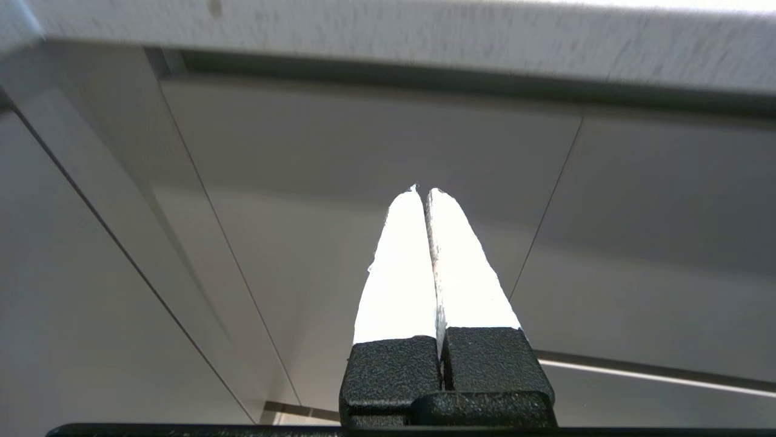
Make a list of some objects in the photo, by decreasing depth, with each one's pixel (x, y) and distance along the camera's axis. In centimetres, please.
- gray kitchen cabinet: [83, 337], 34.5 cm
- gray kitchen cabinet: [300, 181], 33.6 cm
- gray kitchen cabinet: [655, 244], 32.3 cm
- gray kitchen cabinet: [102, 113], 30.8 cm
- gray speckled countertop: [719, 45], 19.4 cm

